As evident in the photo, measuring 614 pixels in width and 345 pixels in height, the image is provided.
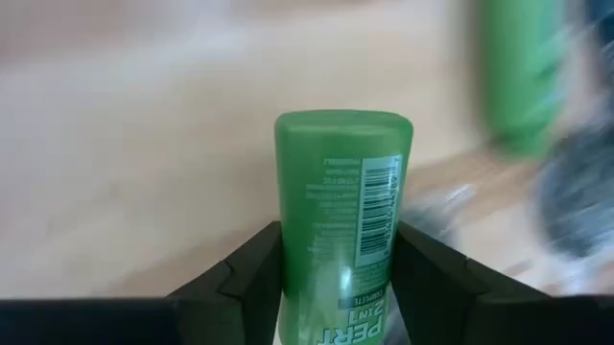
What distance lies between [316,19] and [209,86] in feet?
0.192

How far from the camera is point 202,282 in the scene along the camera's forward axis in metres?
0.064

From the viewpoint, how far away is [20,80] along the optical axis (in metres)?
0.118

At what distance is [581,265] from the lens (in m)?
0.236

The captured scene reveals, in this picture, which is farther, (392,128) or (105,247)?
(105,247)

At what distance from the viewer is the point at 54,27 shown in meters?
0.118

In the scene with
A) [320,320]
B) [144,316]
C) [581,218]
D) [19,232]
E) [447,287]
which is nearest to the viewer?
[144,316]

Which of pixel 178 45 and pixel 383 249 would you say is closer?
pixel 383 249

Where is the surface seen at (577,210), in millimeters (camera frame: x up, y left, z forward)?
(-25, -193, 221)

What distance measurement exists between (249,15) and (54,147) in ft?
0.323

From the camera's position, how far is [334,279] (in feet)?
0.277

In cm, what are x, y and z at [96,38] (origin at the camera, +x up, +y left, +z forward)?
(5.5, 8.5, 12.2)

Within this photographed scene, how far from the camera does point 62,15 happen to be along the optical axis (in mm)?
118

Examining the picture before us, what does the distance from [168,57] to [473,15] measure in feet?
0.516

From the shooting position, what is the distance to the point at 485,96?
0.168 meters

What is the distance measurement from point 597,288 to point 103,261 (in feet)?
1.135

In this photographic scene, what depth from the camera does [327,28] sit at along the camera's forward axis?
0.482 ft
